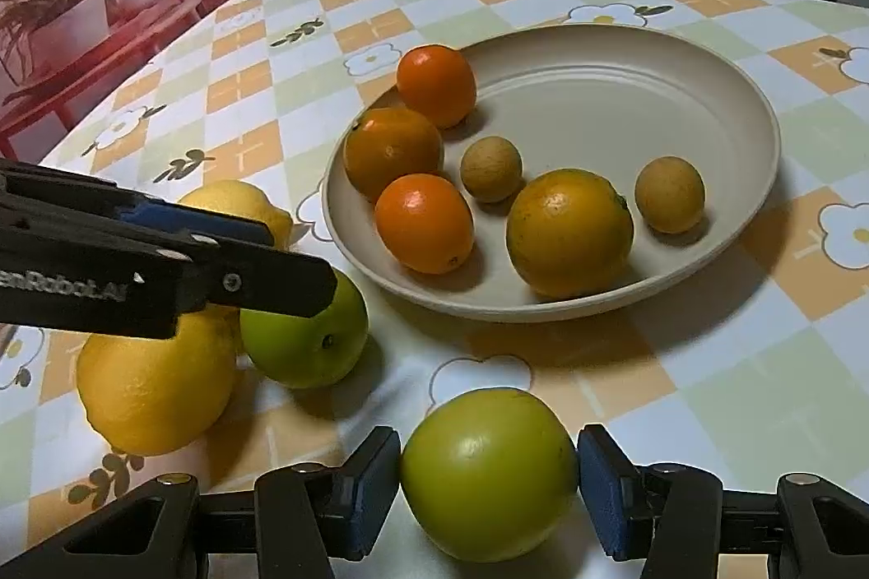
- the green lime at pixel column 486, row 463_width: 40 mm
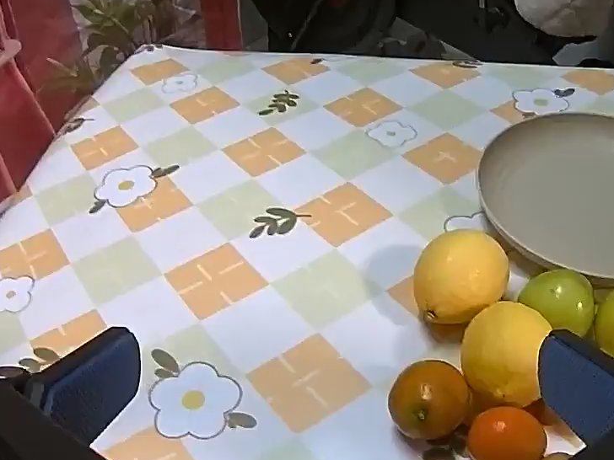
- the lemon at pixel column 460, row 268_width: 58 mm
